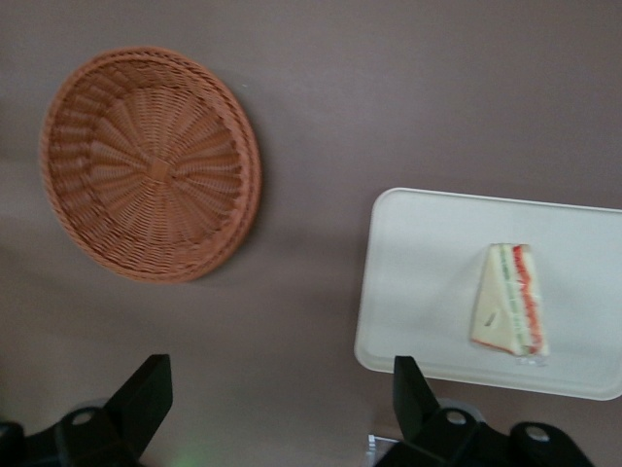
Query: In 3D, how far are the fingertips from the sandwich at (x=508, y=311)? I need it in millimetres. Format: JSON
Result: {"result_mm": 369}
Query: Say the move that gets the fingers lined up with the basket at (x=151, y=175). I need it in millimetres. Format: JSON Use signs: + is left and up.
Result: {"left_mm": 210, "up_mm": 79}
